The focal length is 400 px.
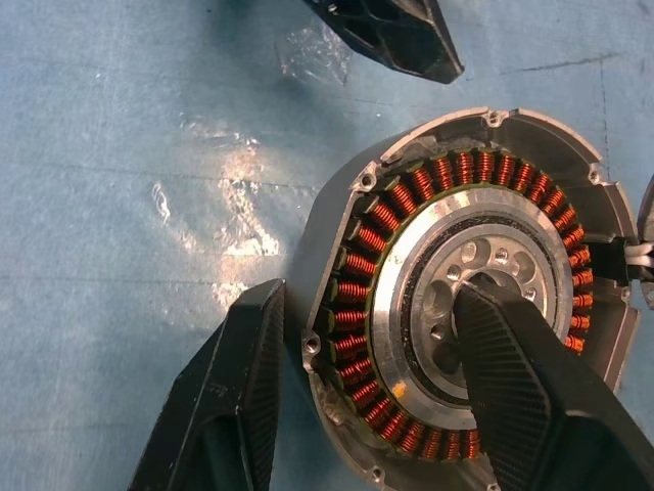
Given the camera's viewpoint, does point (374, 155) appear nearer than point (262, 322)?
No

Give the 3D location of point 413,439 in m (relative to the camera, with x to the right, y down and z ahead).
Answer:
(0.022, 0.047, 0.098)

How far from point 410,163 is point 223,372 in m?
0.065

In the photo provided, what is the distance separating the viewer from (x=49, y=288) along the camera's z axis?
108 millimetres

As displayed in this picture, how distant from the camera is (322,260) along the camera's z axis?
0.305 feet

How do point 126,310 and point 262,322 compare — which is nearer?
point 262,322

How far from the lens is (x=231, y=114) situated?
129 mm

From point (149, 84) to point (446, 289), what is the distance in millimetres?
106

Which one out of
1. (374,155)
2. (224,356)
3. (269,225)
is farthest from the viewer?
(269,225)

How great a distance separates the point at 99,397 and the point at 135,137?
0.242 ft

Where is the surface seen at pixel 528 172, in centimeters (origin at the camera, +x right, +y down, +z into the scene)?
(5.2, -1.9, 10.1)

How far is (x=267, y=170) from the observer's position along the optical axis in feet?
0.421

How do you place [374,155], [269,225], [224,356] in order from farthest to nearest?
[269,225] → [374,155] → [224,356]

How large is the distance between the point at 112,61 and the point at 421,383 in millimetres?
128

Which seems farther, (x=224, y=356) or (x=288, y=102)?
(x=288, y=102)

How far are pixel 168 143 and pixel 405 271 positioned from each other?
8.1 cm

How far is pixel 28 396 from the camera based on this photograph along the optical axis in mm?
102

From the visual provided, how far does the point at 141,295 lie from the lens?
11.3cm

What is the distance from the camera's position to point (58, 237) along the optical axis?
0.110 m

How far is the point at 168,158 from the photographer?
12.1cm

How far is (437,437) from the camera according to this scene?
0.327 ft

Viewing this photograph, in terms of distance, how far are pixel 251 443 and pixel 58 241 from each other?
0.084m

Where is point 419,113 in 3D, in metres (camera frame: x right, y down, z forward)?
(0.035, -0.049, 0.147)
